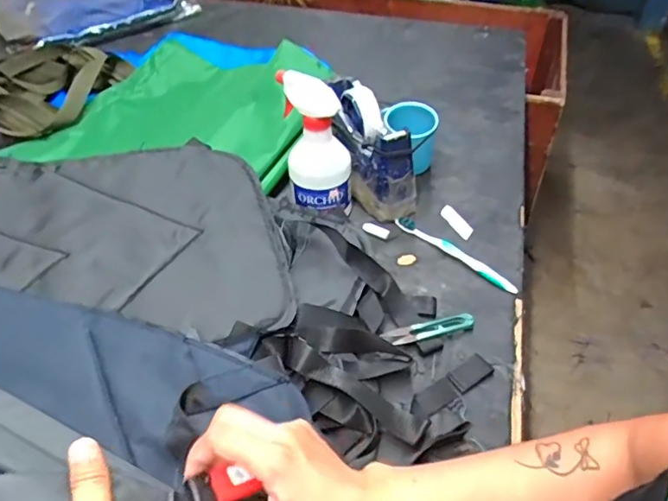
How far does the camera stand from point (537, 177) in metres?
1.361

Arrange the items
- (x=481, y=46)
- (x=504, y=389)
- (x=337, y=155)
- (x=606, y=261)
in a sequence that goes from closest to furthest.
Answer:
(x=504, y=389)
(x=337, y=155)
(x=481, y=46)
(x=606, y=261)

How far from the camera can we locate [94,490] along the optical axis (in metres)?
0.310

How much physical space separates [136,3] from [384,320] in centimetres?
93.0

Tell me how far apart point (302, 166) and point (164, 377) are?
0.941ft

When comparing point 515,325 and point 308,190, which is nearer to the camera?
point 515,325

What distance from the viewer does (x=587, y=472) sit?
0.331m

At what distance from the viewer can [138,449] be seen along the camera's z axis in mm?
423

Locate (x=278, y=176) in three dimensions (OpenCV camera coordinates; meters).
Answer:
(-0.076, -0.103, 0.715)

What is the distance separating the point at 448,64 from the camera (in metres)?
0.993

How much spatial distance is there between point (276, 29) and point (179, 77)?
0.306 metres

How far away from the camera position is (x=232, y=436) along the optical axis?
32.5 cm

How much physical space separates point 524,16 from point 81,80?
146.3 centimetres

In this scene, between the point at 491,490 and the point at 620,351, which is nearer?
the point at 491,490

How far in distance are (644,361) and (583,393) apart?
0.784ft

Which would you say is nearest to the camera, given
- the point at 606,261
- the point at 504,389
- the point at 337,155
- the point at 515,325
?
the point at 504,389

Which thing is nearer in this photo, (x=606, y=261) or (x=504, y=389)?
(x=504, y=389)

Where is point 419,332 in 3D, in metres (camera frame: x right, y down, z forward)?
(0.091, 0.087, 0.539)

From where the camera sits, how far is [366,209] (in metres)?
0.687

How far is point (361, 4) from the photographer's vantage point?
174.4 centimetres

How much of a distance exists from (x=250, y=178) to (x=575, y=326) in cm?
124.9

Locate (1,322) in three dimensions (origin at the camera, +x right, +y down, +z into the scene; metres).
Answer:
(-0.289, 0.063, 0.464)

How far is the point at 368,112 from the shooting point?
0.664 metres
